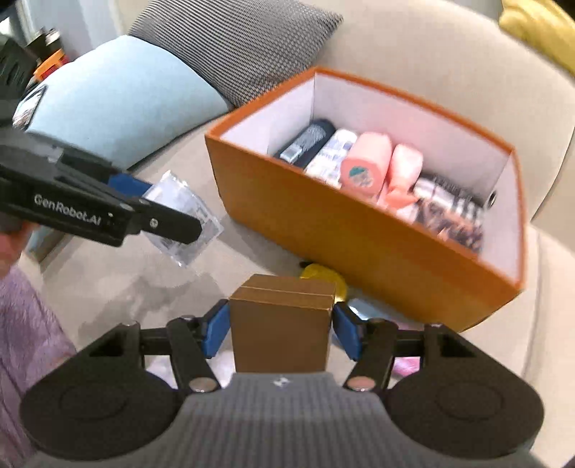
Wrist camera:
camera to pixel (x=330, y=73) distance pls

It's roughly 30.2 centimeters from the lens.

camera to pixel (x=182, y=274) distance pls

It's roughly 29.6 centimeters from the lens.

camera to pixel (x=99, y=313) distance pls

It's roughly 27.3 centimeters from the lens.

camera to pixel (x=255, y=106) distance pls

It's roughly 26.4 centimeters from the lens.

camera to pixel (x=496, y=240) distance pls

It's roughly 21.6 centimeters from the lens.

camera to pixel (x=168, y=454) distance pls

It's roughly 3.4 centimeters from the lens.

